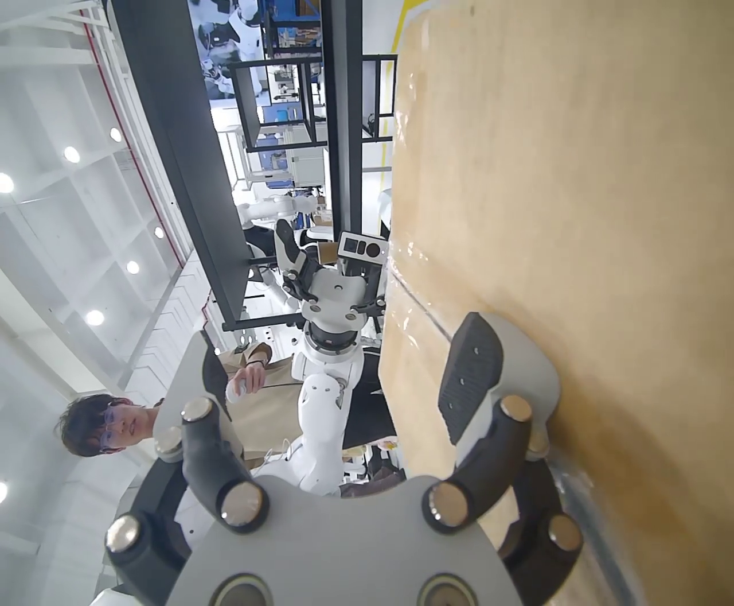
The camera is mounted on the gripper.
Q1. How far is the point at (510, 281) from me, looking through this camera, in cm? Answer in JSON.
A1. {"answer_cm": 9.8}

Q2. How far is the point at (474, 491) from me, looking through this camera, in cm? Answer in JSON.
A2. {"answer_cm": 5.8}

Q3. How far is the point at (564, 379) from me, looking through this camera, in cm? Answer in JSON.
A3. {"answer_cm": 8.1}

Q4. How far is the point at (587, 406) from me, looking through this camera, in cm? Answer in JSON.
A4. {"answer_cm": 7.6}

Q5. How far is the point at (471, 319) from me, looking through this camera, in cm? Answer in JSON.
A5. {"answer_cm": 9.8}

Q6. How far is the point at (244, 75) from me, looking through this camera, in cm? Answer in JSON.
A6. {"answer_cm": 114.9}

